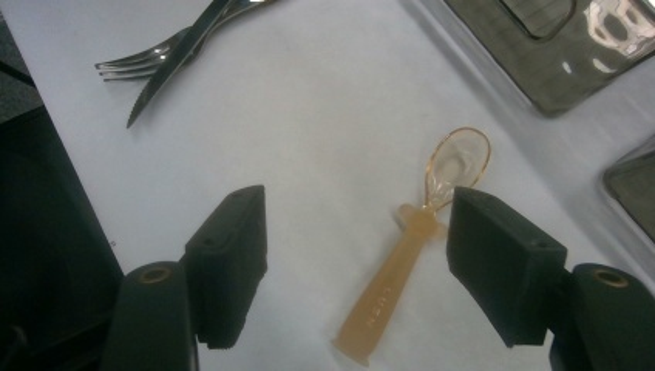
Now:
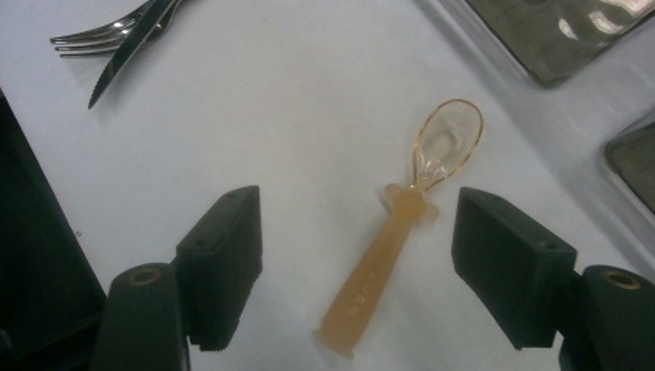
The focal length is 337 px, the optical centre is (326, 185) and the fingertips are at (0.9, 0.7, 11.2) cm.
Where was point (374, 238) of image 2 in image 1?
[388, 254]
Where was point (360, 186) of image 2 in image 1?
[375, 205]
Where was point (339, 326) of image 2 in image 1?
[355, 336]
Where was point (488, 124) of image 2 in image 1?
[495, 149]
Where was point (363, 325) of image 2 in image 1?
[378, 335]
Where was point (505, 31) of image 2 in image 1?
[511, 65]
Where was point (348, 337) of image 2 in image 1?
[364, 346]
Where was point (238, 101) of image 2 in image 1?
[263, 123]
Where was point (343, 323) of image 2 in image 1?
[360, 333]
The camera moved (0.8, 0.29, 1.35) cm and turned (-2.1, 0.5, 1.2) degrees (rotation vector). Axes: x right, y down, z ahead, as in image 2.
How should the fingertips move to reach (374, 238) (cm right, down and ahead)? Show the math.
In image 1: (388, 254)
Lens distortion: small
Without the rotation = (388, 254) rotated by (2.1, -0.5, -1.2) degrees = (386, 240)
Parallax in x = 386 - 374 = 12 px
Pixels from centre = 386 - 326 = 60 px
Depth = (focal length * move right - pixels from centre * move ahead) / parallax = (337 * 0.8 - 60 * 1.35) / 12 = (269.6 - 81) / 12 = 188.6 / 12 = 15.7 cm
Right of the camera = (x - centre x) * depth / focal length = (374 - 326) * 15.7 / 337 = 2.2 cm
Down from the camera = (y - centre y) * depth / focal length = (238 - 185) * 15.7 / 337 = 2.5 cm
Offset = (right, down, depth) - fingertips = (2.2, 2.5, 15.7) - (0.9, 0.7, 11.2) = (1.3, 1.8, 4.5) cm
Between the fingers? no
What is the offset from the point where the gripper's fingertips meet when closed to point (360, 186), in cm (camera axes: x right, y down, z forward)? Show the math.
In image 1: (375, 205)
Lens distortion: small
Without the rotation = (375, 205) rotated by (2.1, -0.5, -1.2) degrees = (372, 192)
Parallax in x = 372 - 360 = 12 px
Pixels from centre = 372 - 326 = 46 px
Depth = (focal length * move right - pixels from centre * move ahead) / parallax = (337 * 0.8 - 46 * 1.35) / 12 = (269.6 - 62.1) / 12 = 207.5 / 12 = 17.3 cm
Right of the camera = (x - centre x) * depth / focal length = (360 - 326) * 17.3 / 337 = 1.7 cm
Down from the camera = (y - centre y) * depth / focal length = (186 - 185) * 17.3 / 337 = 0.1 cm
Offset = (right, down, depth) - fingertips = (1.7, 0.1, 17.3) - (0.9, 0.7, 11.2) = (0.8, -0.6, 6.1) cm
Between the fingers? no
